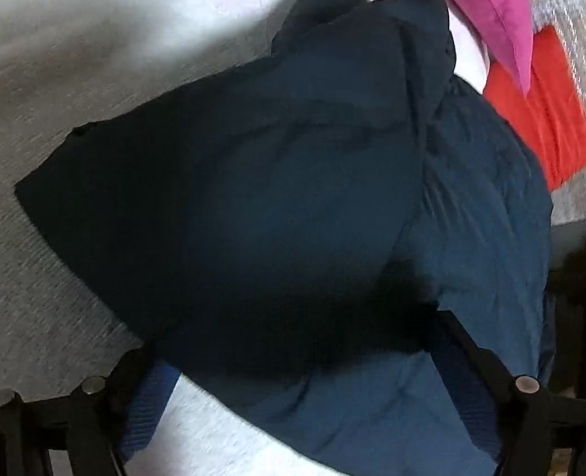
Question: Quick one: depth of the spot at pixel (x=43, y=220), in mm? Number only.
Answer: 80

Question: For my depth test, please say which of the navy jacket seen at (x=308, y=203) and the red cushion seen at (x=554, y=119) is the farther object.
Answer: red cushion

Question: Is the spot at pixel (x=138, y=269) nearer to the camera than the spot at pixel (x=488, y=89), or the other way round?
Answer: spot at pixel (x=138, y=269)

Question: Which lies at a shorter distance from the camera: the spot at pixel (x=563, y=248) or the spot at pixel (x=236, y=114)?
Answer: spot at pixel (x=236, y=114)

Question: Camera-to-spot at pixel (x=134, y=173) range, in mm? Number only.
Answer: 88

